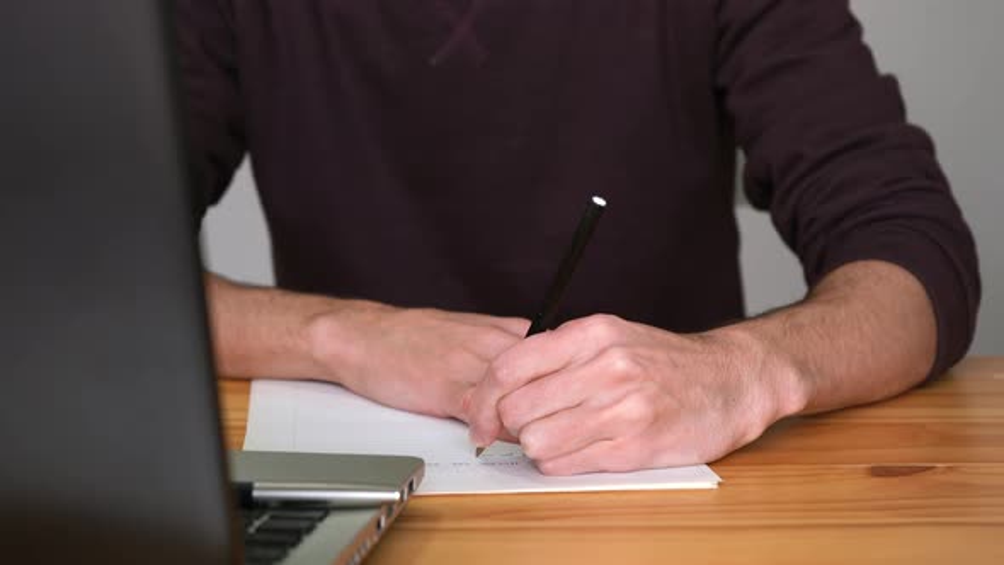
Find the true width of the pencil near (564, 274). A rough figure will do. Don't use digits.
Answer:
One centimetre
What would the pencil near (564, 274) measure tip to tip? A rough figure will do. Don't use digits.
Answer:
Eighteen centimetres
